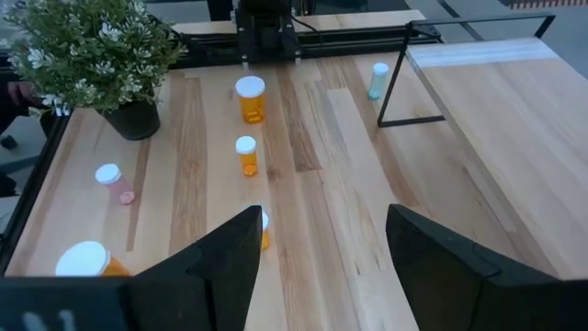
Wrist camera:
### Is moving the gripper left a move toward the pink bottle seen at x=108, y=176? Answer yes or no.
Yes

### Toward the white round cap seen at x=250, y=86 in the image: is the pink bottle seen at x=108, y=176 moved up or down?
Up

### The pink bottle seen at x=108, y=176 is the target. Which way does the white round cap seen at x=250, y=86 have to move in the image to reach it, right or left?
Left

